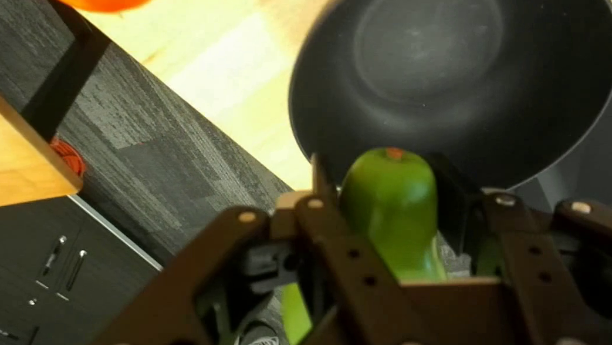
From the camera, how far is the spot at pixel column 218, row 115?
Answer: About 32.8cm.
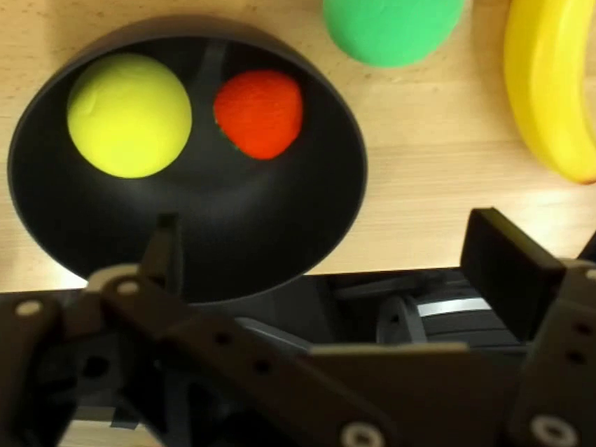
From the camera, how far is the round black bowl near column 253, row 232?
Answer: About 31.7cm.
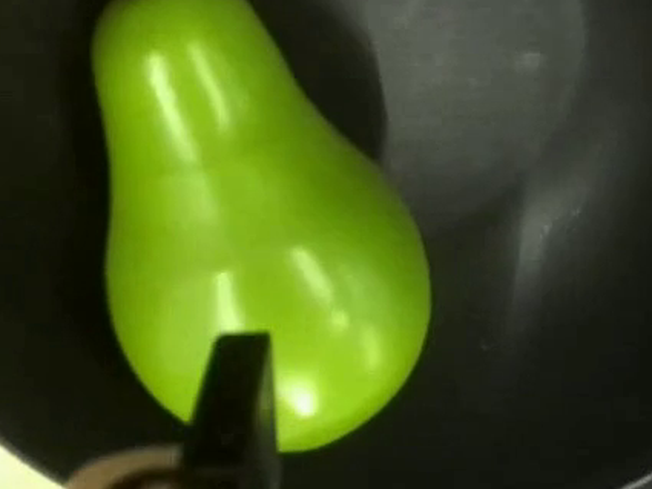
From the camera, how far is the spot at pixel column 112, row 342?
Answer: About 24.4cm.
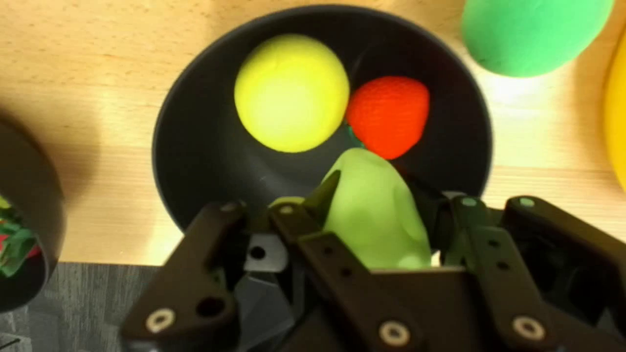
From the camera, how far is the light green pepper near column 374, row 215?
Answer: About 12.2cm.
